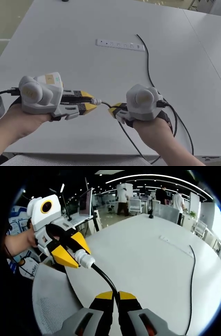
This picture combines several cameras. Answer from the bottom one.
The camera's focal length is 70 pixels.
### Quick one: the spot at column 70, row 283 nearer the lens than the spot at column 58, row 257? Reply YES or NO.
NO.

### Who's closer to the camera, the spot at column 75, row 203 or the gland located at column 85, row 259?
The gland located at column 85, row 259.

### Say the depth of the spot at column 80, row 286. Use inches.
Approx. 10.5 inches.

